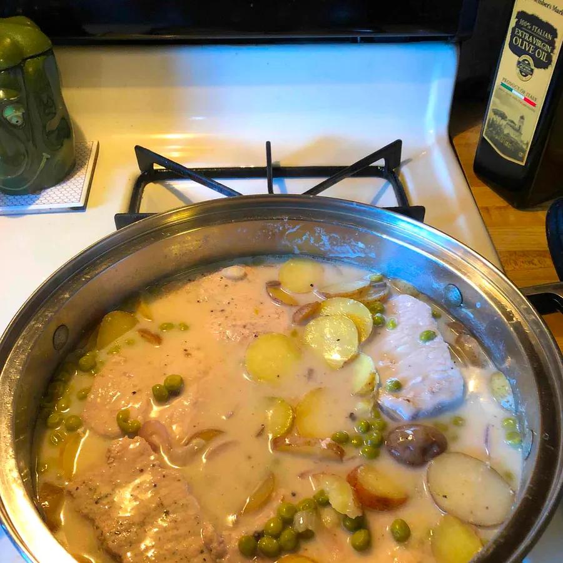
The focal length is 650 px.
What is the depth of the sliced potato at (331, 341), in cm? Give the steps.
Edges: (304, 338), (358, 338)
True span ≈ 3.7 cm
Span in the image = 358 − 304 = 54 px
Depth = focal length × true span / span in the image = 650 × 3.7 / 54 = 44.5 cm
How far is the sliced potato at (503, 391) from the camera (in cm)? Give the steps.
Edges: (495, 371), (509, 410)
True span ≈ 2.6 cm
Span in the image = √((509 − 495)² + (410 − 371)²) = 41 px
Depth = focal length × true span / span in the image = 650 × 2.6 / 41 = 41.2 cm
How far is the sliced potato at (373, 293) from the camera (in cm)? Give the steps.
Edges: (360, 298), (390, 286)
True span ≈ 2.3 cm
Span in the image = √((390 − 360)² + (298 − 286)²) = 32 px
Depth = focal length × true span / span in the image = 650 × 2.3 / 32 = 46.7 cm
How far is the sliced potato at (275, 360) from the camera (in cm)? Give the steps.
Edges: (244, 357), (298, 357)
True span ≈ 3.6 cm
Span in the image = 298 − 244 = 54 px
Depth = focal length × true span / span in the image = 650 × 3.6 / 54 = 43.3 cm
